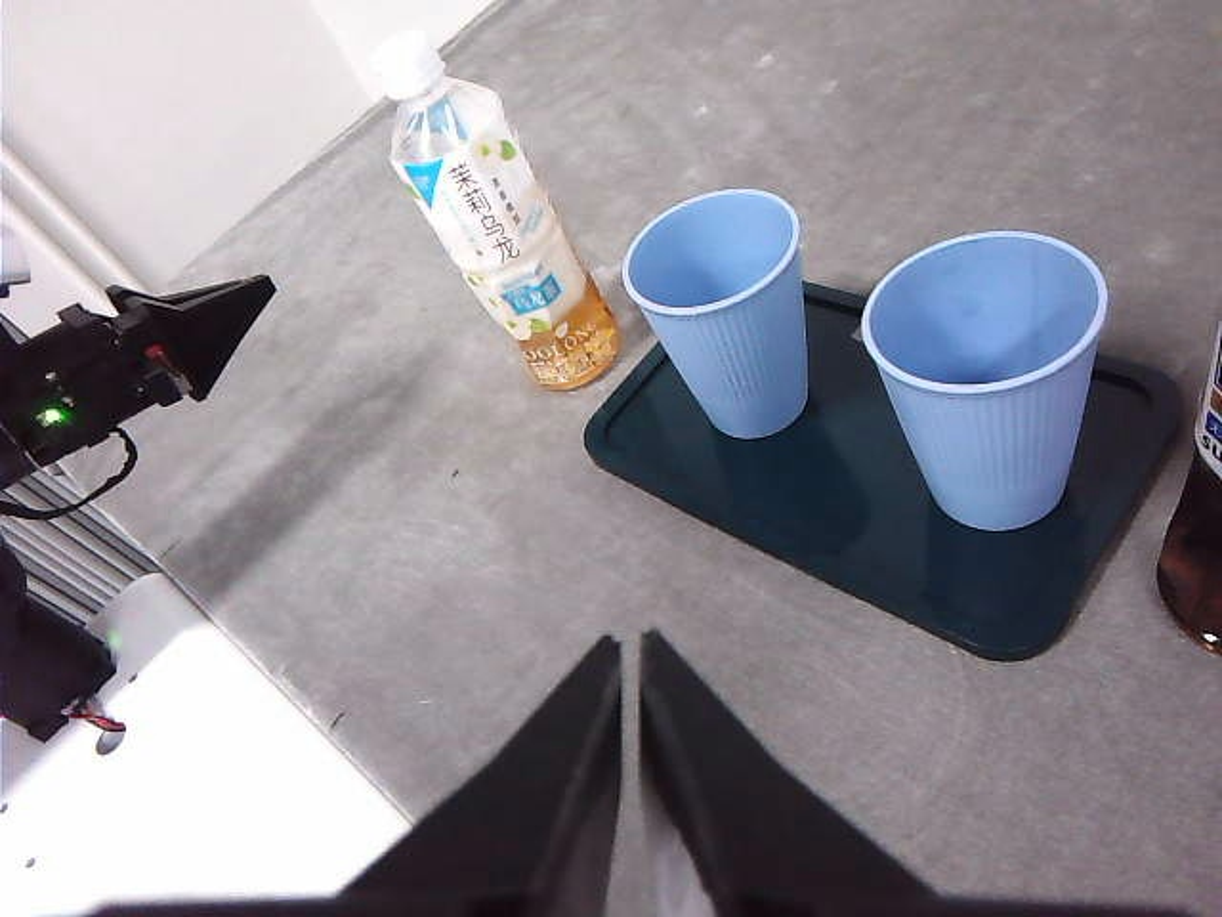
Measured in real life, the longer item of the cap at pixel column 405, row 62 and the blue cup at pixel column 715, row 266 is the blue cup.
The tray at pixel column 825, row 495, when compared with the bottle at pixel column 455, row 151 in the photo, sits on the right.
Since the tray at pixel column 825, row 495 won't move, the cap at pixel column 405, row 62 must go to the right in the image to meet it.
